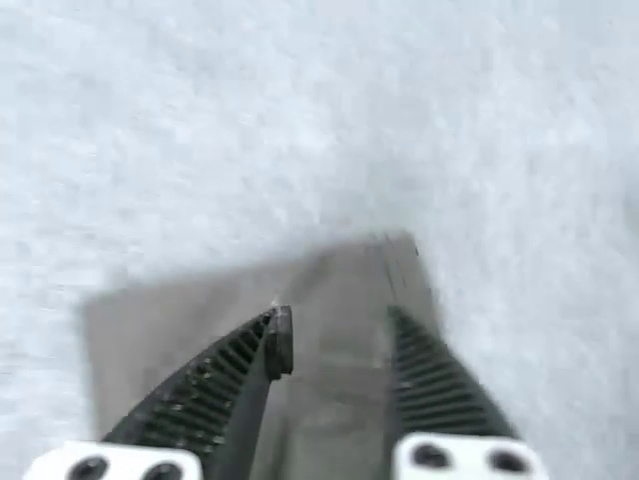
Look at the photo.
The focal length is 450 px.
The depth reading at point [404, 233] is 11 in.
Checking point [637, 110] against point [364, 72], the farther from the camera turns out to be point [637, 110].
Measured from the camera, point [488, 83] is 13 in away.
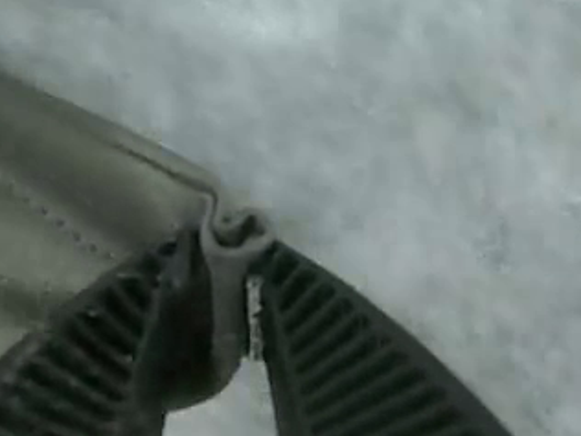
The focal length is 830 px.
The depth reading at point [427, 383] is 4 in.
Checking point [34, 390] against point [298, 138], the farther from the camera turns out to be point [298, 138].
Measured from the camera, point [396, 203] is 7 in away.
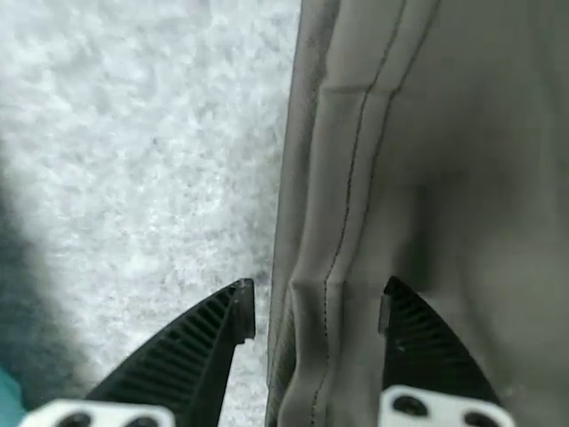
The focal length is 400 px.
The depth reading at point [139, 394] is 3 in.
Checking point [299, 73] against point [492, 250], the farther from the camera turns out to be point [492, 250].
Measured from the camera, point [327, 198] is 4 in away.
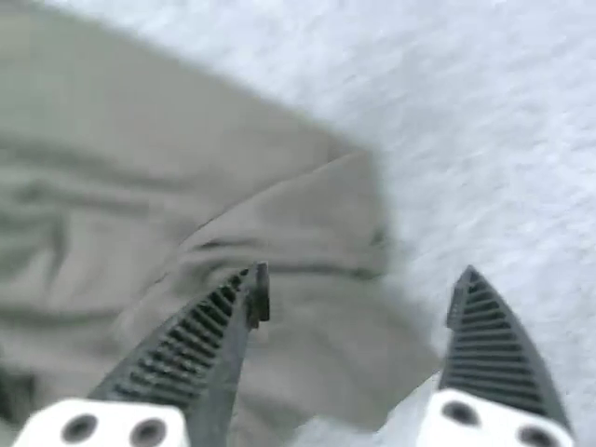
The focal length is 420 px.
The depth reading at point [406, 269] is 10 in.
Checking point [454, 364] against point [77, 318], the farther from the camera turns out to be point [77, 318].
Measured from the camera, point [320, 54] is 10 in away.
